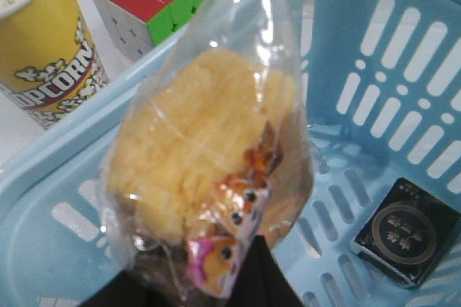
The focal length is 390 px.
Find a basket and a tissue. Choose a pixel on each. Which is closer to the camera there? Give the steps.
Basket: pixel (1, 240), depth ≈ 19.0 cm
Tissue: pixel (407, 231), depth ≈ 30.9 cm
Depths: 19.0 < 30.9
Answer: basket
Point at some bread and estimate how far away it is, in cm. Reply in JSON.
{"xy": [201, 167], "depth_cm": 9.2}
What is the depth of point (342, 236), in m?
0.338
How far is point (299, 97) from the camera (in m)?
0.132
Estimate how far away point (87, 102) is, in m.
0.207
